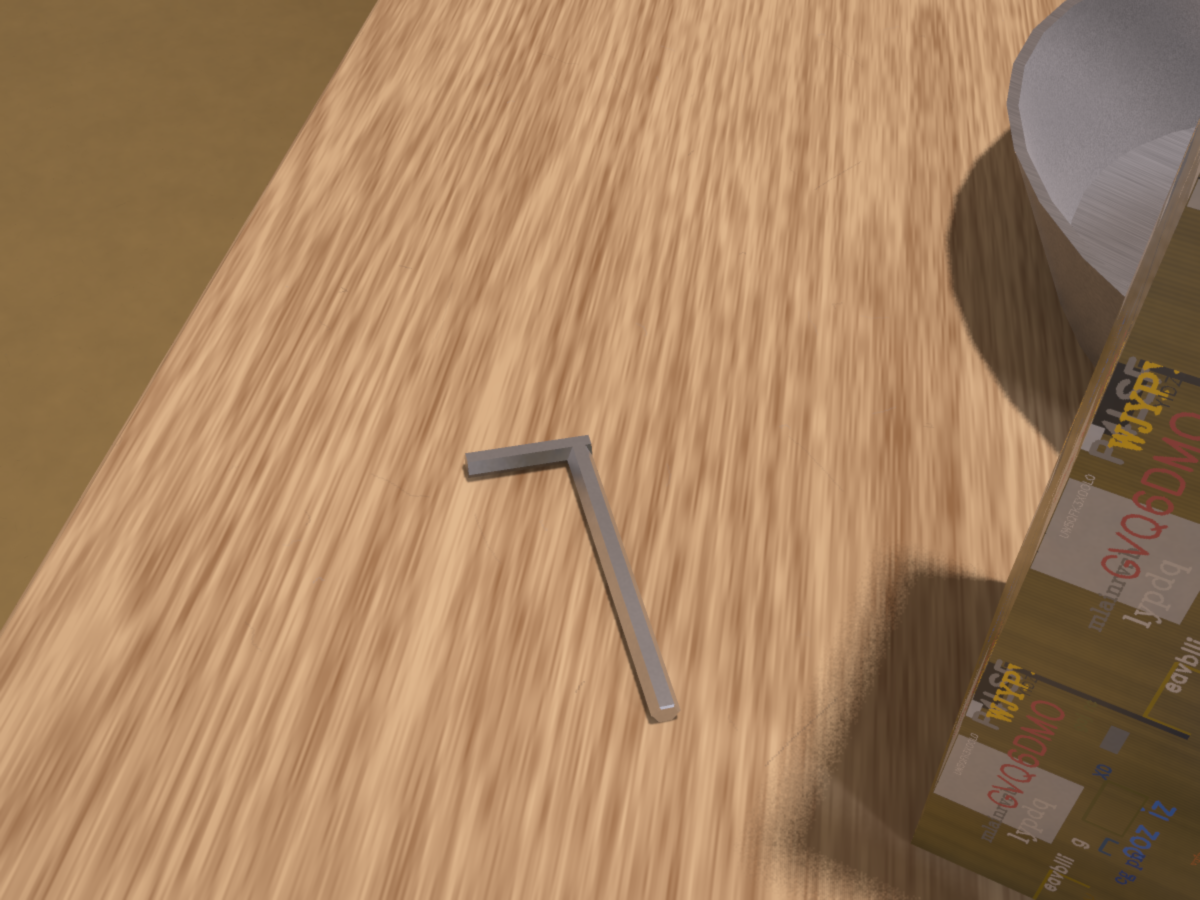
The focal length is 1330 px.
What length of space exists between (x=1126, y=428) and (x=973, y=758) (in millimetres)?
74

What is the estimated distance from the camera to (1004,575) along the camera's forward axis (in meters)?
0.280

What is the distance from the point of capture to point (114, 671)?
254 millimetres

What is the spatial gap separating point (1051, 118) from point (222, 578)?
24.5 cm

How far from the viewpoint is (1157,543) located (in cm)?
16.7

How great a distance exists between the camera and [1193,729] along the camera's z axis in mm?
185

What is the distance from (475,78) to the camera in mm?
412

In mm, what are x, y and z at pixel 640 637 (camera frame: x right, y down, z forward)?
(8, 37, 259)

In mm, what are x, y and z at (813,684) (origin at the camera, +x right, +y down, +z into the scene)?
(42, 46, 259)

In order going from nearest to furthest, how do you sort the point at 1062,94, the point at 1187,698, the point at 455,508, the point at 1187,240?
the point at 1187,240, the point at 1187,698, the point at 455,508, the point at 1062,94

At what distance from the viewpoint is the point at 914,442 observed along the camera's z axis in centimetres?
30.7

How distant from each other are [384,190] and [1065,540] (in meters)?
0.244

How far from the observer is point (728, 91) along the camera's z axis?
41.3cm

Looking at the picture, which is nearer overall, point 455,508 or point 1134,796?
point 1134,796

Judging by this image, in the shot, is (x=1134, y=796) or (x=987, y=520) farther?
(x=987, y=520)

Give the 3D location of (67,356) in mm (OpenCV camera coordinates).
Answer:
(-529, -93, 1316)

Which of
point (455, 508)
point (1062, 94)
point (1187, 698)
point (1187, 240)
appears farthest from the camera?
point (1062, 94)

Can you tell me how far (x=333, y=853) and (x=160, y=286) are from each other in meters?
1.263

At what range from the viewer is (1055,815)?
211 mm

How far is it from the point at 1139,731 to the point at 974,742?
2.7cm

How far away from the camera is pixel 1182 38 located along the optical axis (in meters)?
0.393

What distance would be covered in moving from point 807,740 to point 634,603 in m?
0.043

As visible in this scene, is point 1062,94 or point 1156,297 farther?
point 1062,94
